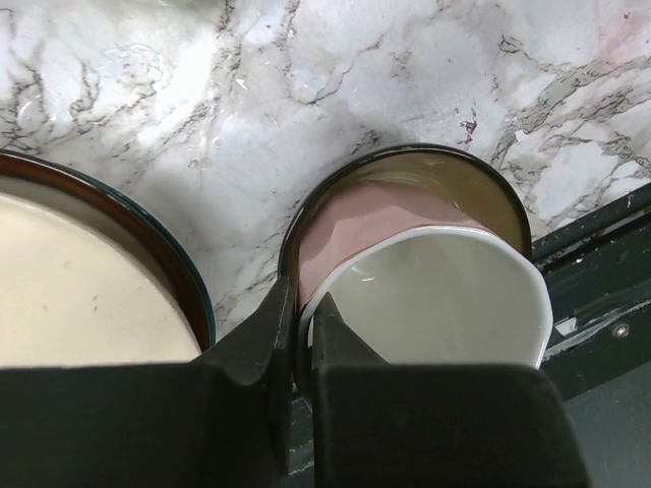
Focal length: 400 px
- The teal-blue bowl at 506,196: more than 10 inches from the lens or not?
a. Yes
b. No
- b
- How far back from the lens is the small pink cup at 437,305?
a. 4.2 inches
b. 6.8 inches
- b
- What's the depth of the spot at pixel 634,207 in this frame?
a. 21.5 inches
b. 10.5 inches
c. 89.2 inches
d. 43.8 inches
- b
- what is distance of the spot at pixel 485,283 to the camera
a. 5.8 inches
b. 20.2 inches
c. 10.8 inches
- a
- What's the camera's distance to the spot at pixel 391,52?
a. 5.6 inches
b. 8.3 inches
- b
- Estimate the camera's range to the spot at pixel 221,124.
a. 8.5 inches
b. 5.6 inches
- a
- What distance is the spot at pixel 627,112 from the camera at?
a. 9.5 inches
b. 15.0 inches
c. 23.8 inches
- a
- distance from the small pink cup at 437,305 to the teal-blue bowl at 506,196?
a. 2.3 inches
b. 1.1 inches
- a
